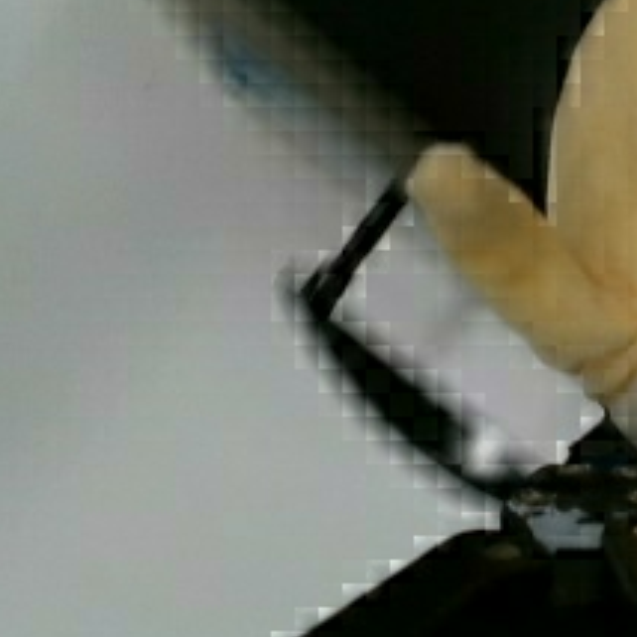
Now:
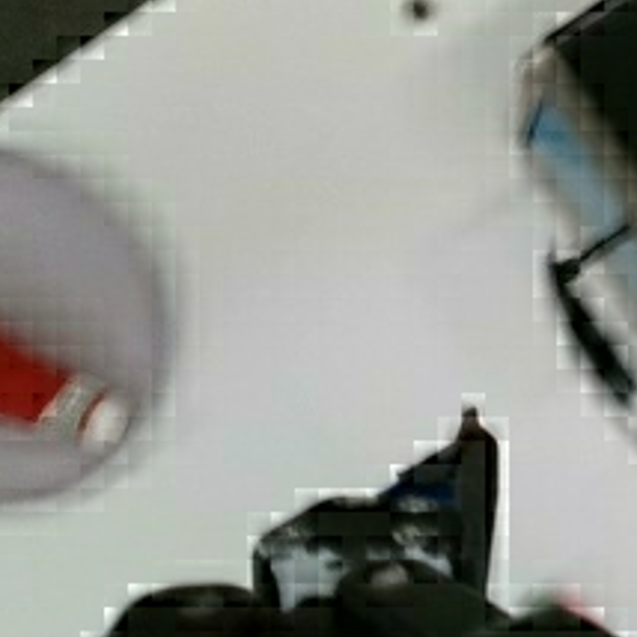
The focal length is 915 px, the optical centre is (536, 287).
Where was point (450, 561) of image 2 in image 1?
on the gripper
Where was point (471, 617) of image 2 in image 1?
on the gripper
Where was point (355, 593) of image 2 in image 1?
on the gripper
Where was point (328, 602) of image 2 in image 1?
on the gripper
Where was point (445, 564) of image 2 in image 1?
on the gripper
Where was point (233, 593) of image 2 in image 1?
on the gripper
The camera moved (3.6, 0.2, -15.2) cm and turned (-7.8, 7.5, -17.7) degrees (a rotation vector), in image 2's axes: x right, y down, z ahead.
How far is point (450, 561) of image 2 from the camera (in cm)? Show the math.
Match in image 1: it moves with the camera, so can't triangulate
Depth by eye ≈ 11.2 cm
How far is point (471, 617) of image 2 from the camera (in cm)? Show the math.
Match in image 1: it moves with the camera, so can't triangulate
Depth by eye ≈ 9.4 cm
